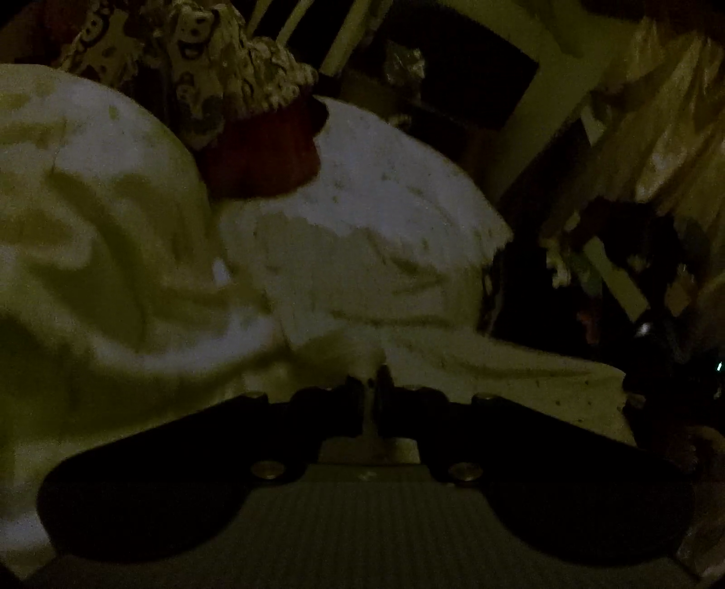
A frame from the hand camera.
(1) What's the distance from my viewpoint to the red cloth? It may not be in the frame, in which case answer "null".
Solution: 57.9 cm
(2) Tell me the distance between the spot at pixel 119,224 and the spot at pixel 389,97.
Solution: 213.8 cm
